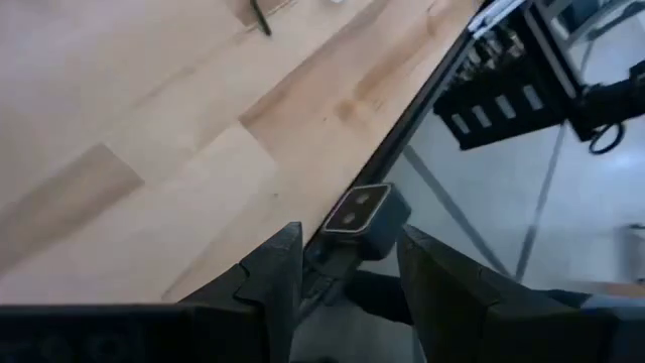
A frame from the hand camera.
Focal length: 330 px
**Distance between end-effector fingertips and the black frame rail located at 423,91?**
26.8 cm

